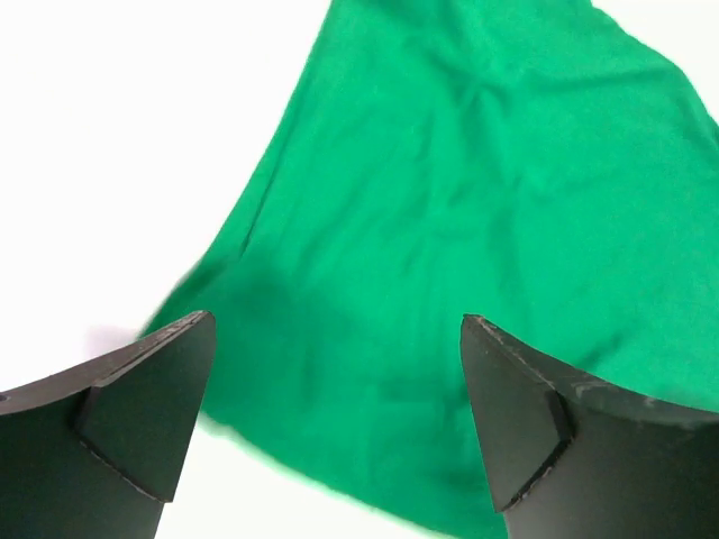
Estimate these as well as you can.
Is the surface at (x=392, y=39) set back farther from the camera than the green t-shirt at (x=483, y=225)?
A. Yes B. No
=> B. No
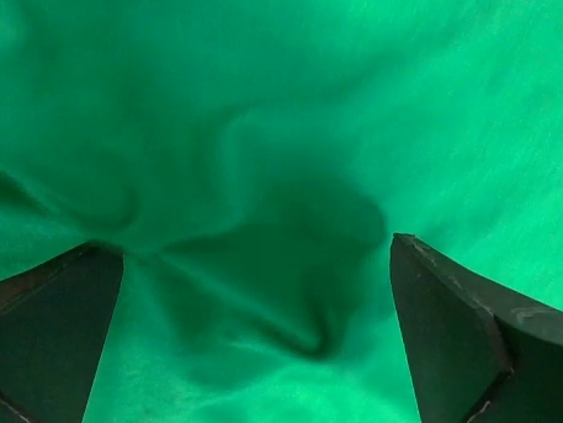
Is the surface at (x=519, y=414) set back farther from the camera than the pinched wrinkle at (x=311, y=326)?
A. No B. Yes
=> A. No
